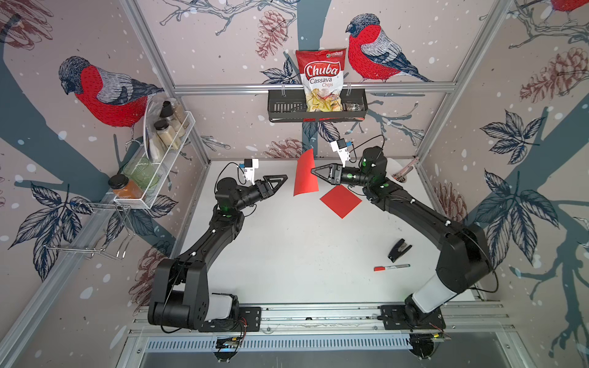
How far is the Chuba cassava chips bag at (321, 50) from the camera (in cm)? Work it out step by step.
Edge pixels: (296, 50), (346, 49)
Real span ≈ 17.9 cm
Span in pixels = √((346 - 296)² + (50 - 49)²) = 50 px
Focal length ≈ 220 px
Depth = focal length × real span / span in pixels = 220 × 17.9 / 50 = 78.8 cm
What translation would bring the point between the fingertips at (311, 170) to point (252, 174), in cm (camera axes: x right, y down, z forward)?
-19.2, 1.0, -1.0
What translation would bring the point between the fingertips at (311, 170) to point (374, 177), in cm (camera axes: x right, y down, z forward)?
17.7, 2.0, -10.0
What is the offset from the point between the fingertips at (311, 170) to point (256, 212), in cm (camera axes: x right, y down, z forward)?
-17.8, 13.7, -0.6
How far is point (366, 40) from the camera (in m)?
0.845
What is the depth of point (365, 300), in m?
0.782
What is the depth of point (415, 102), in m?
1.055
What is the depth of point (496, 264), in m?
0.795
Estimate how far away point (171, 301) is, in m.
0.432
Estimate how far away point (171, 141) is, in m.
0.787
